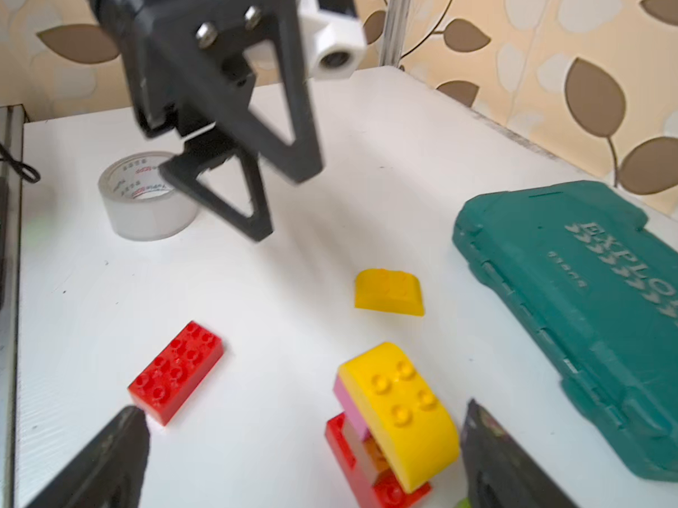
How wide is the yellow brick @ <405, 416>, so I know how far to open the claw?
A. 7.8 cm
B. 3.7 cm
B
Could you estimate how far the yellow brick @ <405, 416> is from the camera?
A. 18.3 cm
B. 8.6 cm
A
